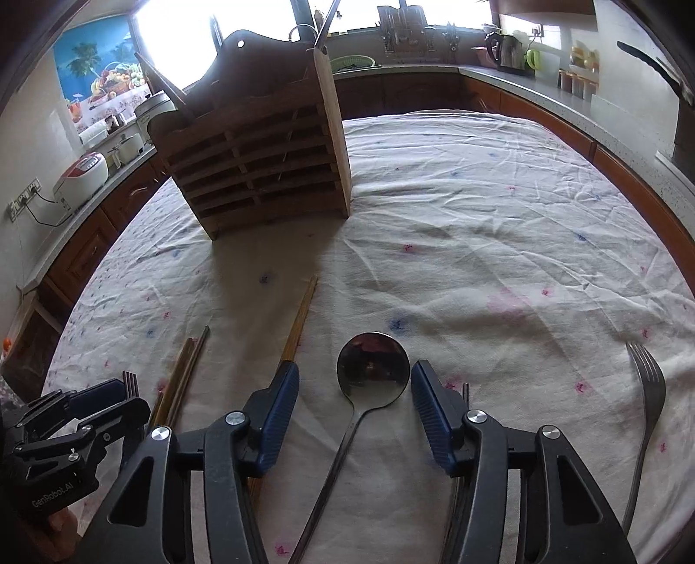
In the real scene, point [421, 125] and point [537, 258] are separated by 298 mm, point to point.
Ranking the spoon near [373, 368] and point [537, 258] by depth, the farther comes out as point [537, 258].
As the crow flies, point [481, 86] to the spoon near [373, 368] is 1060 mm.
From point [233, 368] to point [226, 285] it is 72 mm.
From the camera's viewpoint, the closer of point [421, 125] and point [226, 285] is point [226, 285].
The estimated depth of point [331, 233] from the camera is 202 mm.
The image puts point [436, 113] at a depth of 365 mm.
